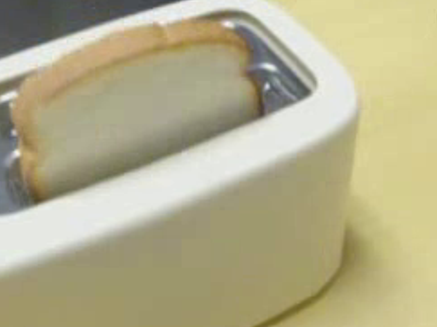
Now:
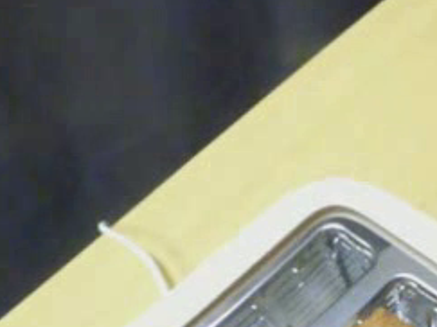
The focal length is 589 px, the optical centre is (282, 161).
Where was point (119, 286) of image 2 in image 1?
hidden
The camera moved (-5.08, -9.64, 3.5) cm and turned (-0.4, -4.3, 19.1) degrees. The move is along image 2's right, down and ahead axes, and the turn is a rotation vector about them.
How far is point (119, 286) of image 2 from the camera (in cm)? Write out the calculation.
Match in image 1: hidden, so can't triangulate
Depth by eye ≈ 46.0 cm
